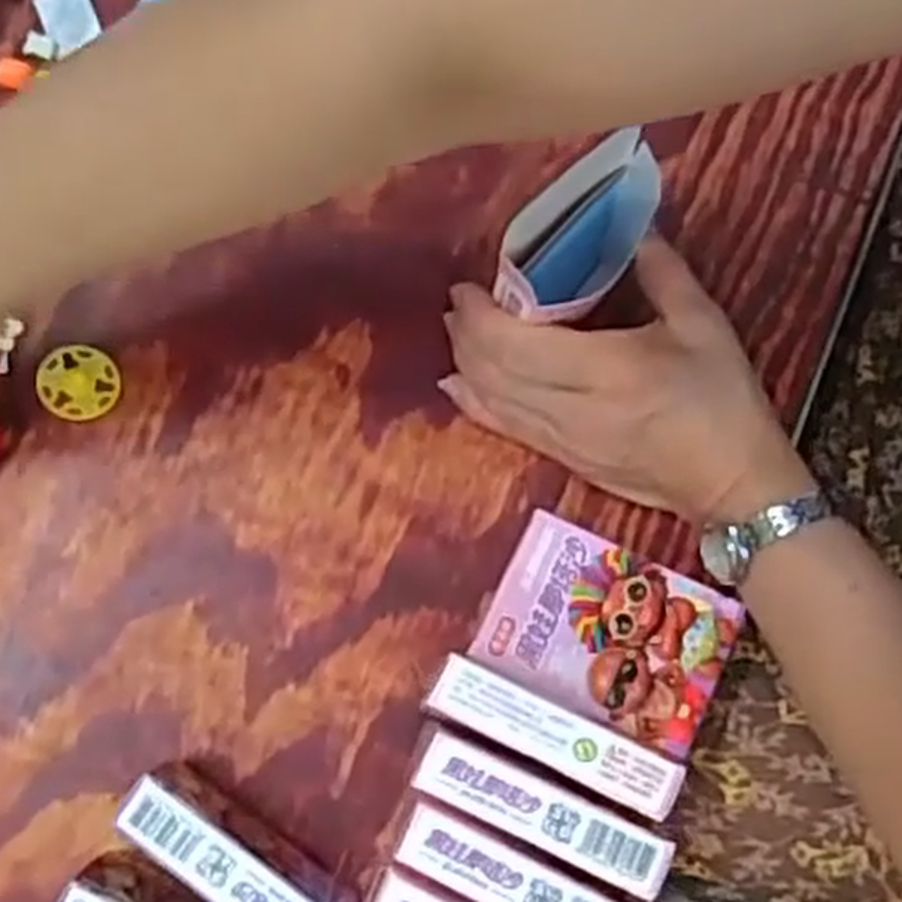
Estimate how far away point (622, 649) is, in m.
0.447
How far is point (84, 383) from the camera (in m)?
0.479
